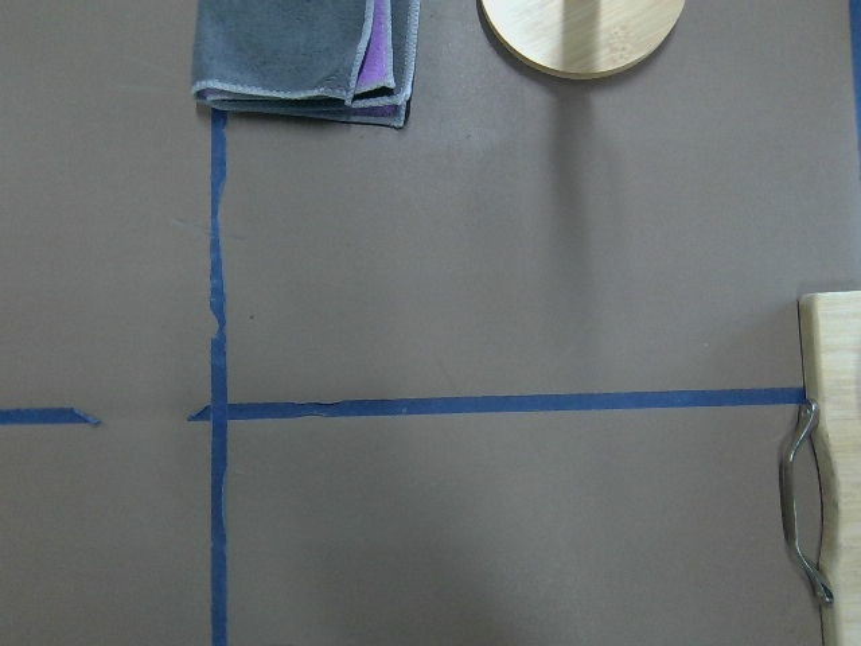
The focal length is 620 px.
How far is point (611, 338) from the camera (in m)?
0.38
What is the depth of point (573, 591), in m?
0.37
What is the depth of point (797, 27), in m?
0.39
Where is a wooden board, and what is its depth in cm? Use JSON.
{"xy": [572, 39], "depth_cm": 37.7}
